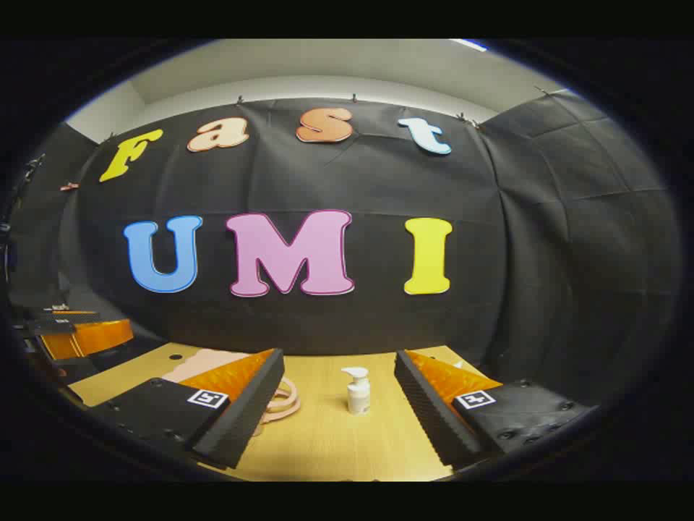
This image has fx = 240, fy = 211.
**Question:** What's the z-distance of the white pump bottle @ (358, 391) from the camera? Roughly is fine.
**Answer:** approximately 38 cm

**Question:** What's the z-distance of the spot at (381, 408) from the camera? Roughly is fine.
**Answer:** approximately 43 cm

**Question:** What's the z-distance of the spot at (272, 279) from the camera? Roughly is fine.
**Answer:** approximately 66 cm

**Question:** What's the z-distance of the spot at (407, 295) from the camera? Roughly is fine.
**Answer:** approximately 70 cm

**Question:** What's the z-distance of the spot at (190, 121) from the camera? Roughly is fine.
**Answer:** approximately 61 cm

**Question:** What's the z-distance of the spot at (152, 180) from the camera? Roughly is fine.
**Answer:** approximately 55 cm

